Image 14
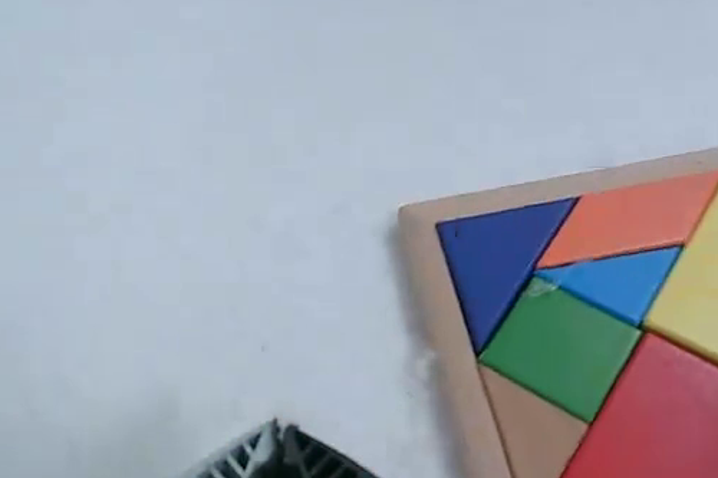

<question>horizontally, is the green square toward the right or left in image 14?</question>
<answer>right</answer>
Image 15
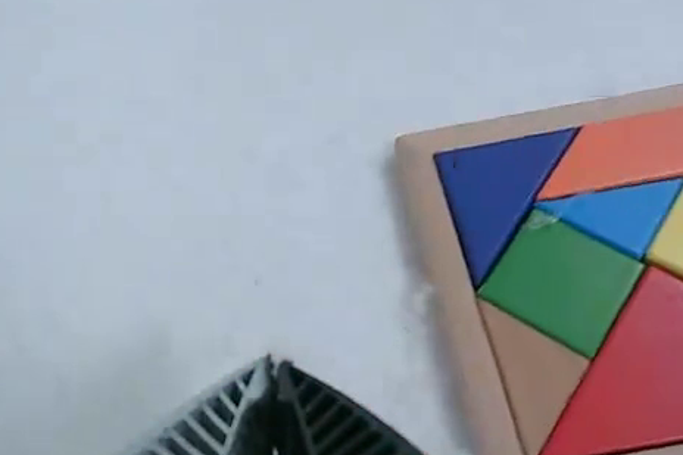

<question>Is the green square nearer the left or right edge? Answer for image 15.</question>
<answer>right</answer>
